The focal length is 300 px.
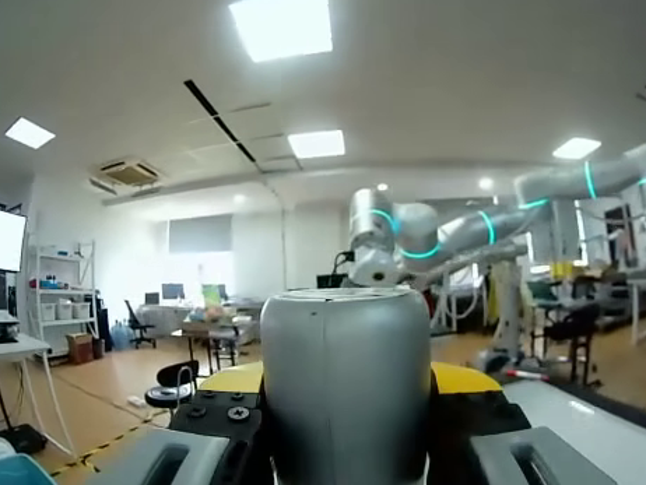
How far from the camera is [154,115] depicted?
229.0 centimetres

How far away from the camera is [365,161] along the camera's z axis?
3930 millimetres

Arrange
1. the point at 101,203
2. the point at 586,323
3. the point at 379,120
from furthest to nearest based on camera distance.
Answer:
1. the point at 101,203
2. the point at 379,120
3. the point at 586,323

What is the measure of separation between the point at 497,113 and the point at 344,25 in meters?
1.962

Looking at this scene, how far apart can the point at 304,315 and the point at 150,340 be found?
5.737 meters

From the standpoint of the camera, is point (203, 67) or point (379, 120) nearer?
point (203, 67)

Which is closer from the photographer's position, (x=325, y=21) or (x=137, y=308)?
(x=325, y=21)

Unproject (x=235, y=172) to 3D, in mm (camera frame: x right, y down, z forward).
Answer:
(-1260, -984, 4023)

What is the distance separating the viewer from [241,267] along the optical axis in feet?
16.544

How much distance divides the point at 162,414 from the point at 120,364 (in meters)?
1.831

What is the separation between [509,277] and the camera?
2020 mm

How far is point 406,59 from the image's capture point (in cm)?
188.9

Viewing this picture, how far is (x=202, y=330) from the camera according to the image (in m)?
1.906

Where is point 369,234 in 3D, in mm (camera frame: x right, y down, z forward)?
(94, -17, 592)

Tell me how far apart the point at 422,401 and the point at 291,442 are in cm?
4.2

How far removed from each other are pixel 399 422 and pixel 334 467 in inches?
0.99

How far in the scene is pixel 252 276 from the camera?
5.019m

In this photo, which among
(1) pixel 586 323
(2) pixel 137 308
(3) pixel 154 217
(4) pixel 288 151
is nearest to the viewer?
(1) pixel 586 323

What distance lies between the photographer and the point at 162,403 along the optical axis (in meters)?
1.306

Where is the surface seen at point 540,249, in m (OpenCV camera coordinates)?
(3.659, 0.134, 4.039)

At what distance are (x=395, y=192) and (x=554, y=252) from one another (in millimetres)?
2872

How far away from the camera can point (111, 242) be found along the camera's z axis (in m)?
4.299

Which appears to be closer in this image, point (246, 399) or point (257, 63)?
point (246, 399)
